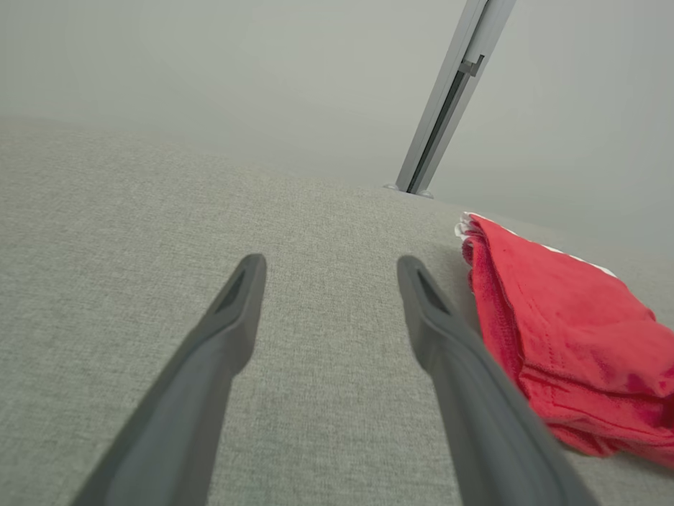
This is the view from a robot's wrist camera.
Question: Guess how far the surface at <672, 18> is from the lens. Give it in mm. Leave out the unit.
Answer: 524

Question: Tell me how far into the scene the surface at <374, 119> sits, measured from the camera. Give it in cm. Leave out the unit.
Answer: 62.5

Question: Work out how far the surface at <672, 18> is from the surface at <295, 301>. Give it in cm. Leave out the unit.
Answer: 77.8

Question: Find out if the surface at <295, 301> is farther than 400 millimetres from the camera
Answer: no

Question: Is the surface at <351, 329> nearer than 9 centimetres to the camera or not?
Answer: no

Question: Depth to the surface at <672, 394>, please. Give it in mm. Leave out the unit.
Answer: 169

